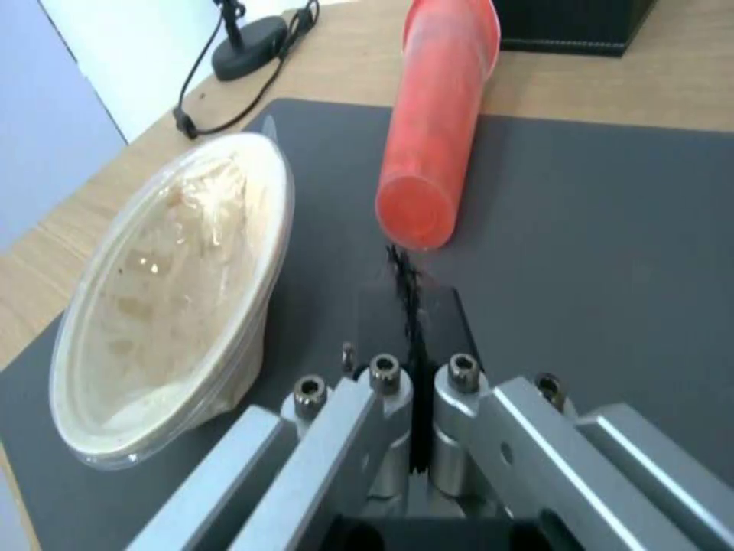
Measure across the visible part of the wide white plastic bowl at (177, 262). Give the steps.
Physical span ≈ 20.4 cm
Edge pixels: (134, 463), (204, 144)
Apparent span = √((204 − 134)² + (463 − 144)²) = 327 px
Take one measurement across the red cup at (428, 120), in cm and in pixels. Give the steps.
Physical span ≈ 6.0 cm
Edge pixels: (392, 114), (474, 128)
Apparent span = √((474 − 392)² + (128 − 114)²) = 83 px
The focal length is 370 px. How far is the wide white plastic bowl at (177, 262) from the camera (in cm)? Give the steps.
Distance = focal length × physical span ÷ apparent span = 370 × 20.4 ÷ 327 = 23.1 cm
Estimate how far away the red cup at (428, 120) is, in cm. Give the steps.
Distance = focal length × physical span ÷ apparent span = 370 × 6.0 ÷ 83 = 26.7 cm
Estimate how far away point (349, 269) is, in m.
0.288
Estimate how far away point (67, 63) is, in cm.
85.3
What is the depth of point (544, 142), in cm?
30.4
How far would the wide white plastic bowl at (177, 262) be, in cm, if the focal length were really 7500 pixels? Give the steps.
Distance = focal length × physical span ÷ apparent span = 7500 × 20.4 ÷ 327 = 467.9 cm
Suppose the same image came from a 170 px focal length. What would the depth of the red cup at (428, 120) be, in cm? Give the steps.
Distance = focal length × physical span ÷ apparent span = 170 × 6.0 ÷ 83 = 12.3 cm
